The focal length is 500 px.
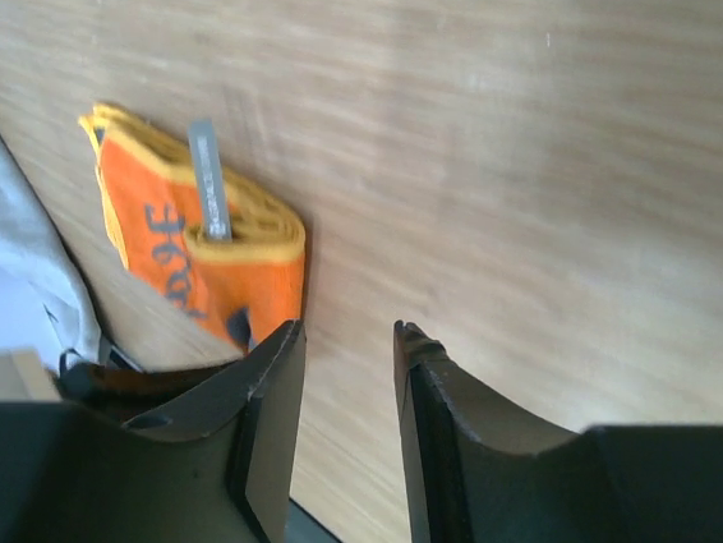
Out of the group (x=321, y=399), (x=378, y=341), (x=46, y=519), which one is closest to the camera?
(x=46, y=519)

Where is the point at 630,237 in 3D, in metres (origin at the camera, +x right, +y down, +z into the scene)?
(0.081, -0.010, 0.150)

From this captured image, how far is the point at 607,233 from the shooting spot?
154mm

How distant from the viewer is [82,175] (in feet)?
1.372

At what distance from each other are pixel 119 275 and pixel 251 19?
0.336 m

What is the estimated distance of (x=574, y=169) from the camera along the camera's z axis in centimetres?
15.2

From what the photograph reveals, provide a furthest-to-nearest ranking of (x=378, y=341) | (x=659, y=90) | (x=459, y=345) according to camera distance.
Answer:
1. (x=378, y=341)
2. (x=459, y=345)
3. (x=659, y=90)

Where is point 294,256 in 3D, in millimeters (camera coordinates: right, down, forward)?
(-32, -7, 240)

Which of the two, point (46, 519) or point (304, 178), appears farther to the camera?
point (304, 178)

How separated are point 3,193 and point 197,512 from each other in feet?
1.958

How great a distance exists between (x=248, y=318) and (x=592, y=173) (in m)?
0.192

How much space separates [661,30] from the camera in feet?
0.403

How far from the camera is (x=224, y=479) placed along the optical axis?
0.217 ft

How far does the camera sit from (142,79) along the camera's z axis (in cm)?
28.9

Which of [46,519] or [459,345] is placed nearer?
[46,519]

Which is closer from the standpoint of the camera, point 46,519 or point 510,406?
point 46,519

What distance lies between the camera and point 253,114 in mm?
238

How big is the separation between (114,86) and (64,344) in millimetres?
513

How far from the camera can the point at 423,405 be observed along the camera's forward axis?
10.1 cm

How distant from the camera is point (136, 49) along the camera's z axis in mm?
278

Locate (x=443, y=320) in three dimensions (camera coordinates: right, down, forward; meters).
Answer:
(0.036, 0.021, 0.218)

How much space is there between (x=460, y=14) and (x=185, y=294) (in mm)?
249

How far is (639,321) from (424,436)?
0.100 metres
